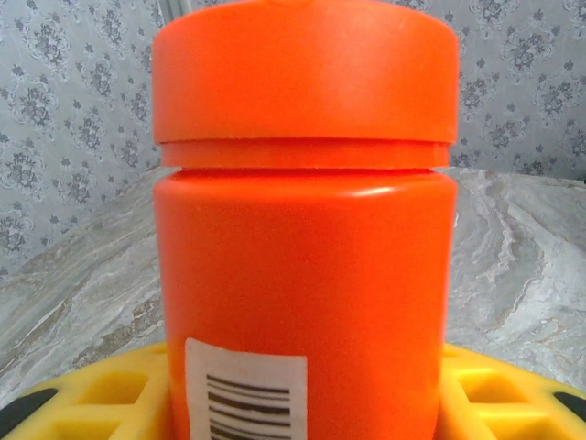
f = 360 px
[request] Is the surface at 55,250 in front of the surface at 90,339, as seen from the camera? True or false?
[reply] false
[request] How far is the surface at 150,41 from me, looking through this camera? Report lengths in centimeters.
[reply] Approximately 64.3 centimetres.
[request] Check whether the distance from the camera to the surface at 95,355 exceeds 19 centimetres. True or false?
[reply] true
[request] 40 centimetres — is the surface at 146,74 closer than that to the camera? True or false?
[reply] false
